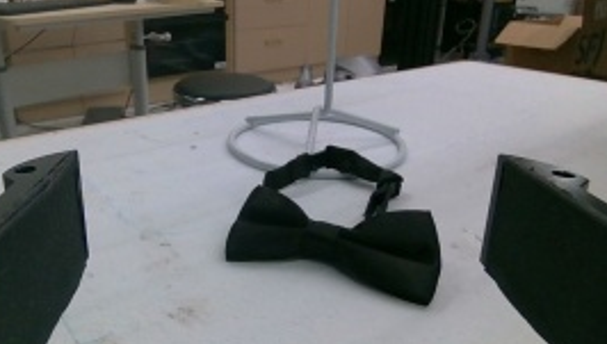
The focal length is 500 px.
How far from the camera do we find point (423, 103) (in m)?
0.524

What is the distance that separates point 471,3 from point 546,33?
1.507m

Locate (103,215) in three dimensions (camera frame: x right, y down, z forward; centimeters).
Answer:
(-11.5, 2.5, 27.3)

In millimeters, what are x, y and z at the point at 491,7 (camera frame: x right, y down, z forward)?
(1200, -1067, 3354)

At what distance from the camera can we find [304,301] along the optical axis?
0.709ft

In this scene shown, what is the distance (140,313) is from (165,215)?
0.283 ft

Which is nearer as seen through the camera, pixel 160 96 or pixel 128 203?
pixel 128 203

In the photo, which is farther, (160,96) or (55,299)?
(160,96)

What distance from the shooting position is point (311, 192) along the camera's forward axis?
316 millimetres

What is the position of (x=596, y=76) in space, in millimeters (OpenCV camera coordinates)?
(1293, -432, 2386)

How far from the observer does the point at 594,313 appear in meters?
0.069

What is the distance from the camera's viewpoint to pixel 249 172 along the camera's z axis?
0.342m

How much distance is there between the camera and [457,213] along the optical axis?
0.302m

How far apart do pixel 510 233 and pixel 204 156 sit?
11.82 inches

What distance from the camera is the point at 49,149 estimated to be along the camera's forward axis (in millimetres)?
363

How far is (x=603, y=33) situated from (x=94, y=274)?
260.9 cm

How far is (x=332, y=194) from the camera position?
316 mm

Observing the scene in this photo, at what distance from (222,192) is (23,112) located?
243.8cm

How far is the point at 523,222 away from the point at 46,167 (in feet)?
0.263

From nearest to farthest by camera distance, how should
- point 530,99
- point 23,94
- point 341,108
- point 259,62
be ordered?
point 341,108, point 530,99, point 23,94, point 259,62

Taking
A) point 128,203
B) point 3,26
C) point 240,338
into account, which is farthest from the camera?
point 3,26

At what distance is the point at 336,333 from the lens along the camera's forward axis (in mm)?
199

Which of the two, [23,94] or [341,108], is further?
[23,94]
